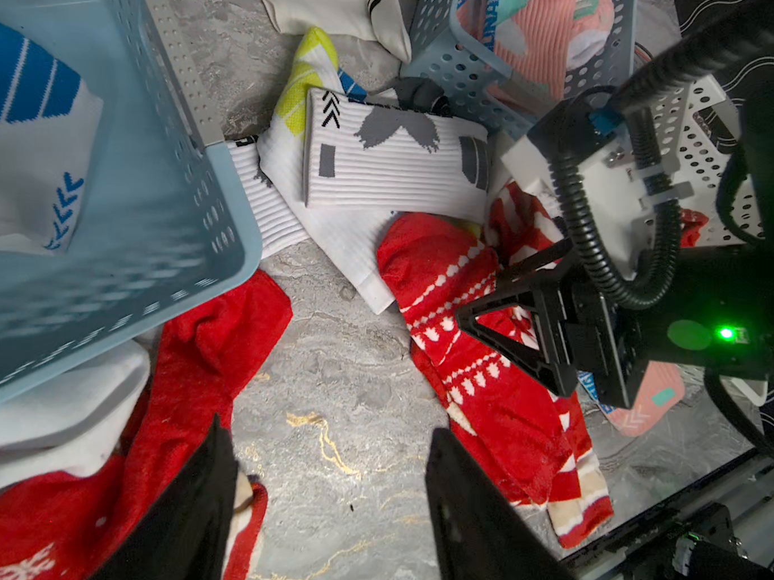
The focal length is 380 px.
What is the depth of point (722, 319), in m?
0.167
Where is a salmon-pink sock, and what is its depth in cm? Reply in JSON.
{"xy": [549, 14], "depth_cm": 35.4}
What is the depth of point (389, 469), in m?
0.295
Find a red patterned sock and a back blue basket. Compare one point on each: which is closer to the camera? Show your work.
Red patterned sock: at (437, 268), depth ≈ 27.5 cm
Back blue basket: at (16, 317), depth ≈ 21.1 cm
Comparison: 21.1 < 27.5
Closer: back blue basket
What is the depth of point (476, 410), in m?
0.312
